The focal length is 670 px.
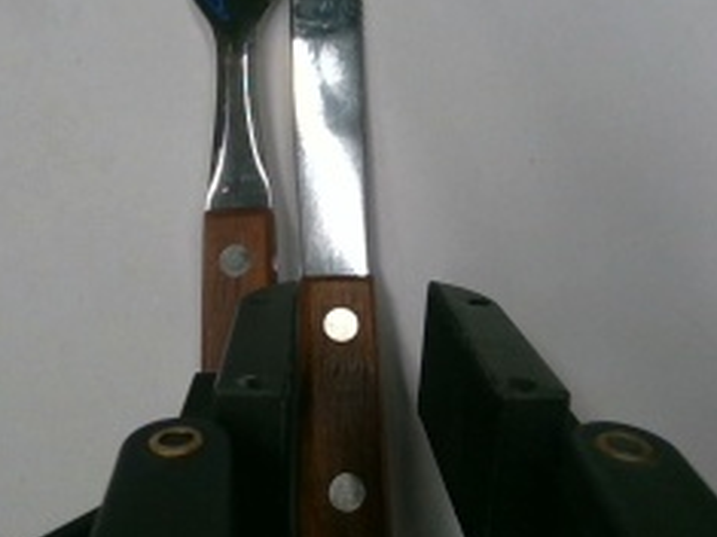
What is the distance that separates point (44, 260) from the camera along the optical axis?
0.126m

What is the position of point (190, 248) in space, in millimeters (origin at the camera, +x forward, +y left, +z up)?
(127, 33, 4)

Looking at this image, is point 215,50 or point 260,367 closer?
point 260,367

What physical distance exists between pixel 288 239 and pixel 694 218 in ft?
0.245

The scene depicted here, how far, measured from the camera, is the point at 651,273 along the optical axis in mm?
125

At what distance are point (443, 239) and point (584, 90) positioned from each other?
4.1 cm

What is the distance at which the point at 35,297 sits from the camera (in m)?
0.124

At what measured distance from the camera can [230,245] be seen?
12.3 centimetres

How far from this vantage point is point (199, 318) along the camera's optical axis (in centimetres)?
12.3

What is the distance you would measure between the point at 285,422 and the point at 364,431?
0.024 metres

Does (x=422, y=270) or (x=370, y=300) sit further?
(x=422, y=270)

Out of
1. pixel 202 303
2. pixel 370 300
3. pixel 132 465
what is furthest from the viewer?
pixel 202 303

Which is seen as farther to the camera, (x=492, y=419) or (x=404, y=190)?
(x=404, y=190)

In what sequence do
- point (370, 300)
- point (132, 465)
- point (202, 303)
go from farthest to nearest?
point (202, 303)
point (370, 300)
point (132, 465)

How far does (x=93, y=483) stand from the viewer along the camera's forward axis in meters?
0.115

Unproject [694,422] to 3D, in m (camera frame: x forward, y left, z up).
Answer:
(0.118, -0.057, -0.026)

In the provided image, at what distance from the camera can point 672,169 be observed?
0.130 metres

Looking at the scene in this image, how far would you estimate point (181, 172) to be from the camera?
5.15 inches

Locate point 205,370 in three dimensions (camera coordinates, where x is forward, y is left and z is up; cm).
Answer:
(10.9, 2.6, -1.7)

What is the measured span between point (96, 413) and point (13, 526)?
2.4 centimetres

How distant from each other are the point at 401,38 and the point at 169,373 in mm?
82

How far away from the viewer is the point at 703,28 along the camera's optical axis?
0.452 ft

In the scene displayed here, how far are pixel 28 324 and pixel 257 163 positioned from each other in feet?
0.179
